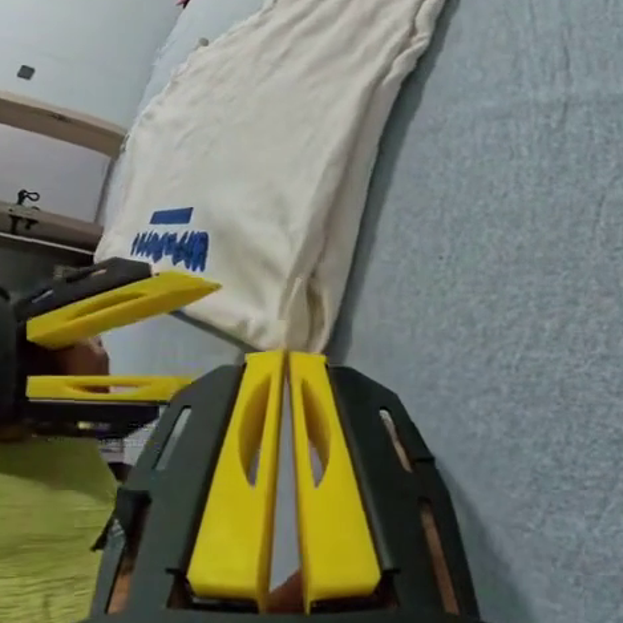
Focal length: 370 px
<question>How far into the scene is the spot at pixel (132, 368), counting from the camera? (Unit: inches)</question>
<answer>16.1</answer>
<question>How far into the scene is the spot at pixel (388, 559), counting from the camera? (Unit: inches)</question>
<answer>2.2</answer>
<question>How far into the scene is the spot at pixel (302, 299), counting from the camera? (Unit: inches)</question>
<answer>7.2</answer>
<question>How far into the scene is the spot at pixel (340, 575), counting from the camera? (Unit: inches)</question>
<answer>2.1</answer>
<question>How far into the scene is the spot at pixel (275, 71), counting from the camera? (Unit: inches)</question>
<answer>11.2</answer>
<question>How far into the scene is the spot at pixel (512, 535), counting from the camera? (Unit: inches)</question>
<answer>4.2</answer>
